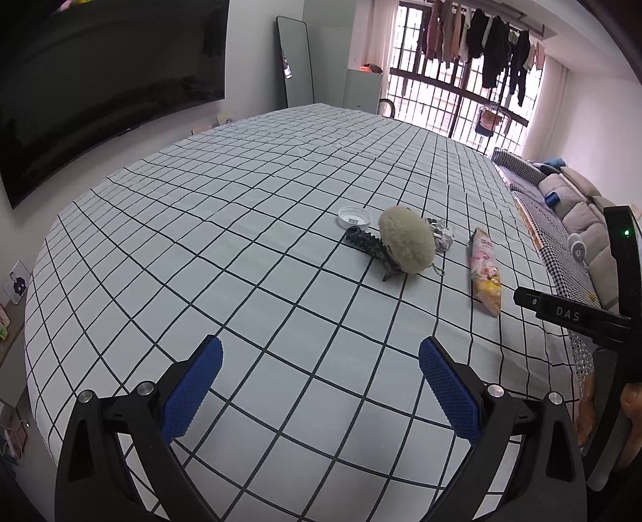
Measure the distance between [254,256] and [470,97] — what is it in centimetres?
413.2

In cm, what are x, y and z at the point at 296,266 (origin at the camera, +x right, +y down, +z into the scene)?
(-2.3, -0.3, 23.2)

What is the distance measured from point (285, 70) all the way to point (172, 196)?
1.968 meters

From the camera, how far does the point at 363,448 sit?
0.413 feet

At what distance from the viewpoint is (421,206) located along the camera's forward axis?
34.4cm

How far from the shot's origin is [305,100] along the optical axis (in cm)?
192.1

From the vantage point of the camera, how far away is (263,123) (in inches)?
24.85

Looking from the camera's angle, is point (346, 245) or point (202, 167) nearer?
point (346, 245)

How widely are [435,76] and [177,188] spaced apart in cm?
403.2

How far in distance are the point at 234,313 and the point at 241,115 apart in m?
1.902

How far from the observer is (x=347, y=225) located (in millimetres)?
276

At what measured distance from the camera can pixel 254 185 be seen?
336mm

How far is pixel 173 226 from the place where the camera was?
0.258 meters

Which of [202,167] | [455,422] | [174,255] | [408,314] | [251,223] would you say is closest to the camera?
[455,422]

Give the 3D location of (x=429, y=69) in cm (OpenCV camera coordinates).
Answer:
(162.7, -297.6, 250.0)

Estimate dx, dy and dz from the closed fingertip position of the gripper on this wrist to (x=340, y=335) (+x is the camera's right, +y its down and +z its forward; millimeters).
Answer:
(16, 17, 55)

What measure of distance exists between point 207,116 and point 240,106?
1.090ft

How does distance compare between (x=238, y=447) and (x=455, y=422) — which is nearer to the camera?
(x=455, y=422)

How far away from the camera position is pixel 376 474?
0.369ft

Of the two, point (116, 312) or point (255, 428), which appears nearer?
point (255, 428)

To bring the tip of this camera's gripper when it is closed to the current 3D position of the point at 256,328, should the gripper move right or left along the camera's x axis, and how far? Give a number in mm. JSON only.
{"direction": "left", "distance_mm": 50}

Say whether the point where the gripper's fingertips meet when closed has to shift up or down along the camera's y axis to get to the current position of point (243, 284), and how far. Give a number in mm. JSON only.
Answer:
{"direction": "up", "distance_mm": 21}

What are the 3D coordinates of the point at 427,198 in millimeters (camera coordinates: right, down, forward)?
(174, -115, 367)

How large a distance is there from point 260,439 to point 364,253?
198 mm

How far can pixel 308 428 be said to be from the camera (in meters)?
0.134

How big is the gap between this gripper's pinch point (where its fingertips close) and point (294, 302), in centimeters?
7.6

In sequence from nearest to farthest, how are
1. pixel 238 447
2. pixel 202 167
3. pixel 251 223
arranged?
1. pixel 238 447
2. pixel 251 223
3. pixel 202 167
